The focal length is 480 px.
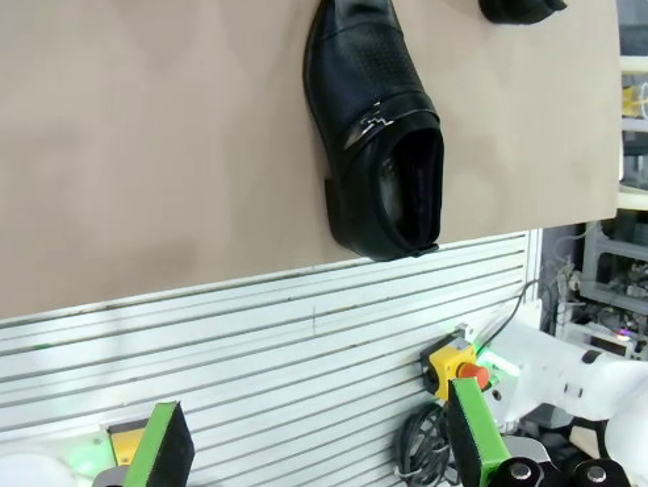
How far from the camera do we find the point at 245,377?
1.939 ft

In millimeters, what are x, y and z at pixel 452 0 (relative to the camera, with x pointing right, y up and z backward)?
(150, 282, -493)

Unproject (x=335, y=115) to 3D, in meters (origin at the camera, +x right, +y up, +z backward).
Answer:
(0.010, 0.108, -0.393)

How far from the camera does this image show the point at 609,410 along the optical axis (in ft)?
2.066

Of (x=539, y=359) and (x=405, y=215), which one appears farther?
(x=539, y=359)

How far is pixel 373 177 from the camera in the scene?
0.381 metres

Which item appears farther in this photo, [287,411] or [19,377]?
[287,411]

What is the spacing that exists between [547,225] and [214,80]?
528mm

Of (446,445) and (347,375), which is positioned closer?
(347,375)

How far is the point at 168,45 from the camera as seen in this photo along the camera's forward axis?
0.343 metres

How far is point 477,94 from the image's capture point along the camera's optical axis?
21.10 inches

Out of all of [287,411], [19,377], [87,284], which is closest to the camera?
[87,284]

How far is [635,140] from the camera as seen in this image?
7.005 feet

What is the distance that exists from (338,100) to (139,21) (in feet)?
0.575

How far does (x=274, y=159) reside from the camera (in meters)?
0.411

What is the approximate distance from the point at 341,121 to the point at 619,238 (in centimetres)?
251.0

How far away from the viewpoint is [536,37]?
1.926 ft

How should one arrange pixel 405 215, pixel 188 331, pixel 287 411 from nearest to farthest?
pixel 405 215 → pixel 188 331 → pixel 287 411

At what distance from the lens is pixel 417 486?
0.763m

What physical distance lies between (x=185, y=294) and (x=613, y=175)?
0.762 m

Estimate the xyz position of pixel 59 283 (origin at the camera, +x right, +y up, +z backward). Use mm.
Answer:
(-204, -29, -330)

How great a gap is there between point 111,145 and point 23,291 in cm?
13.1

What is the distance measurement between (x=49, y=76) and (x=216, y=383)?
0.410m
